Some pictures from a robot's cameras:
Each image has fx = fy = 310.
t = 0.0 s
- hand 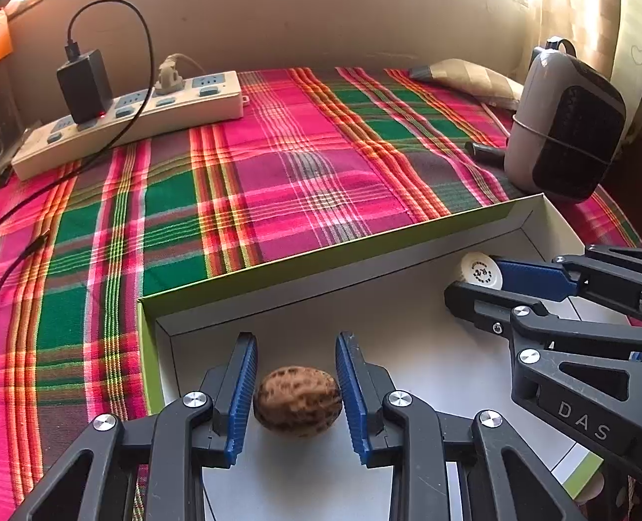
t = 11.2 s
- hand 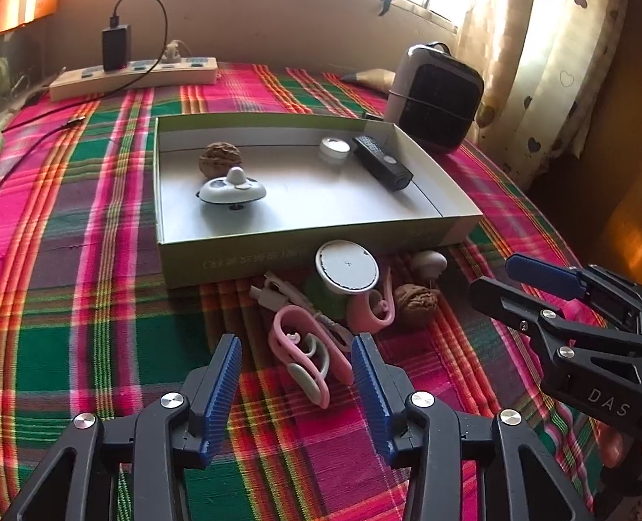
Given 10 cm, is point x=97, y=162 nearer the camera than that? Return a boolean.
False
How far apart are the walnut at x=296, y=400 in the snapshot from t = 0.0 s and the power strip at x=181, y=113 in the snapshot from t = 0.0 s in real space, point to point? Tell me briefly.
It comes to 24.9 cm.
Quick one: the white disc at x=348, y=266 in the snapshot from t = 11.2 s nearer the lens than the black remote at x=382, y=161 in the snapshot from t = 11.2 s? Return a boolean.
True
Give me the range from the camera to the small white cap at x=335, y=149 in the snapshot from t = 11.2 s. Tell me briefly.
26.0 cm, roughly.
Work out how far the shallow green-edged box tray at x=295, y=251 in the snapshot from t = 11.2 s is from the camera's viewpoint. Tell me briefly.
Depth: 16.4 cm.
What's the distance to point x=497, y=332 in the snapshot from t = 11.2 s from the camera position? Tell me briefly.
Roughly 20.1 cm.
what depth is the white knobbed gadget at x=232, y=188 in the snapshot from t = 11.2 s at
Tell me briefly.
Approximately 18.2 cm.
